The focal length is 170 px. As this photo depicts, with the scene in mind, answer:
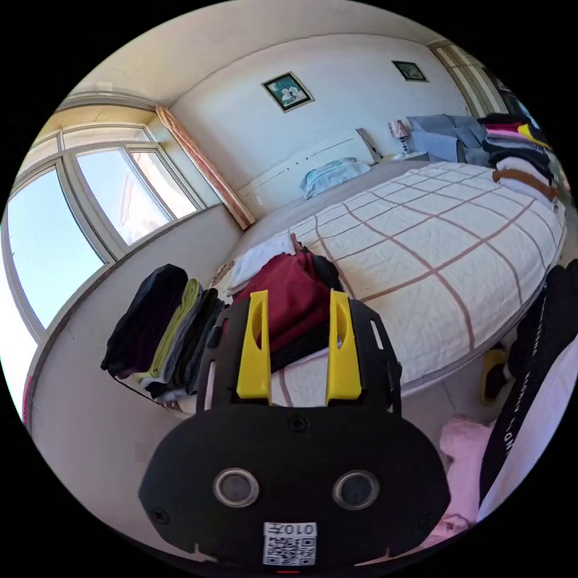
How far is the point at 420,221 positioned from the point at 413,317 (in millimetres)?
398

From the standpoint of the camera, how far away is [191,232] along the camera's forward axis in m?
1.389

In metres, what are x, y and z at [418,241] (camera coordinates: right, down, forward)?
(0.372, -0.154, 0.395)

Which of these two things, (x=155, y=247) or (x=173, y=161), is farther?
(x=173, y=161)

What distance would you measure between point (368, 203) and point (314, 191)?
1.260 meters

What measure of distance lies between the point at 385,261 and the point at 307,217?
91.1 centimetres

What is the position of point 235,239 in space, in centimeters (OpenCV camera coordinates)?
(-72.0, -72.2, 209.6)

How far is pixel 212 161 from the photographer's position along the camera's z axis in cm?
207.4

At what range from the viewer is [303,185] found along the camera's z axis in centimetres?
212.3

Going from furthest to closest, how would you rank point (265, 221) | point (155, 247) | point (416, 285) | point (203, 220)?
point (265, 221) → point (203, 220) → point (155, 247) → point (416, 285)

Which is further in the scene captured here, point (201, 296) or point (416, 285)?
point (201, 296)

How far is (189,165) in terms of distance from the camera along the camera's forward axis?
1800mm

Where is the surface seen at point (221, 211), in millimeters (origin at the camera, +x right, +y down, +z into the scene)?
(-947, -1138, 2047)

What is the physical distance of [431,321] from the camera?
0.815 ft

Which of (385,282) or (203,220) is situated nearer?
(385,282)

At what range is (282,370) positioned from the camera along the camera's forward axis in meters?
0.342

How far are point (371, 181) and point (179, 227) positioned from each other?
1.706 m

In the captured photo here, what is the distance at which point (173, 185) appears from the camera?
1.839 meters

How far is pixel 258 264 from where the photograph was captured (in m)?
0.627

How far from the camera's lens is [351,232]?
644mm

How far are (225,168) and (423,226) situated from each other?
2.911 m

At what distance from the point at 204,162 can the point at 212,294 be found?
232.8 centimetres

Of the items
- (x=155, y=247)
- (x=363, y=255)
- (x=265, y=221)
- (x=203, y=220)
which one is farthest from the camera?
(x=265, y=221)
